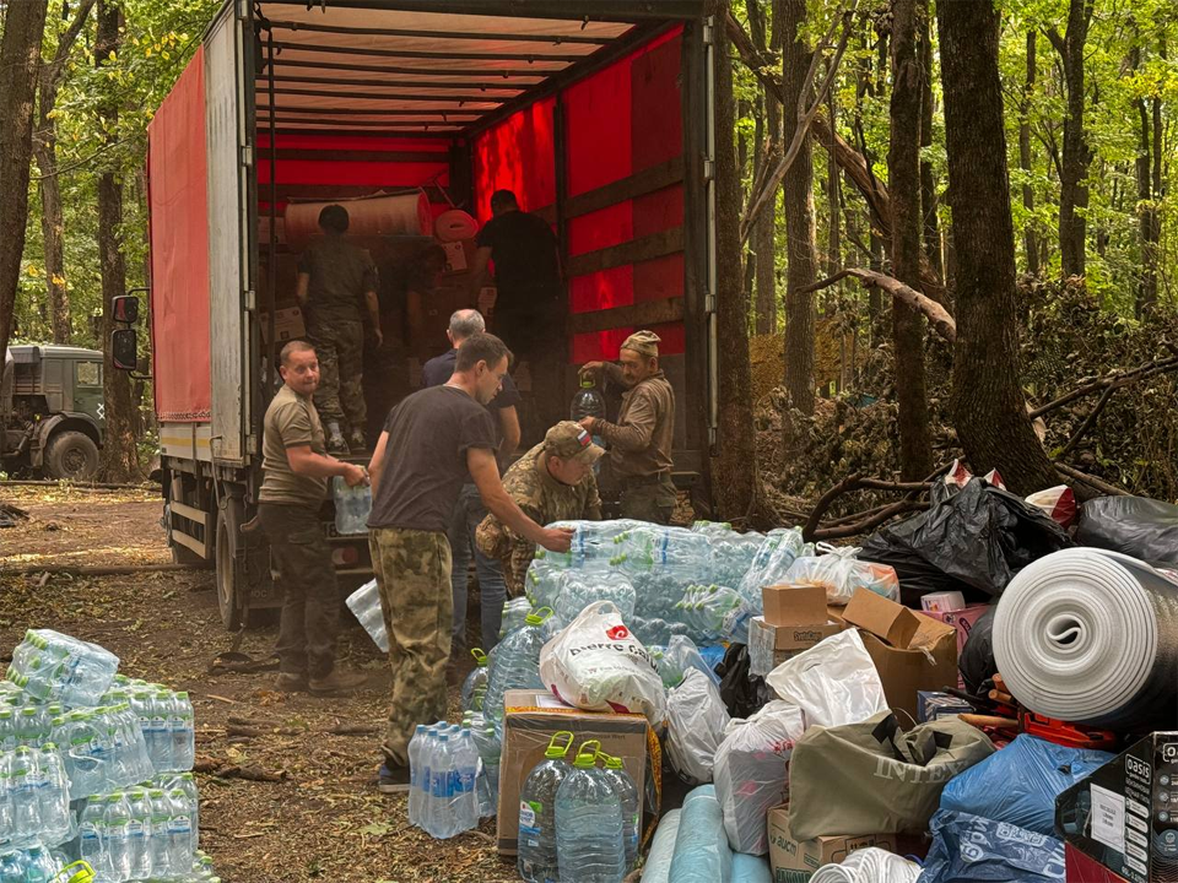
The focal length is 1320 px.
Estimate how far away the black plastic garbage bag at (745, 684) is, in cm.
555.1
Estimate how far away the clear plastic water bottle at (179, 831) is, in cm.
443.8
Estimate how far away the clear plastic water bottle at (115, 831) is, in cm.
422.7
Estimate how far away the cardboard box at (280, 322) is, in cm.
1001.6
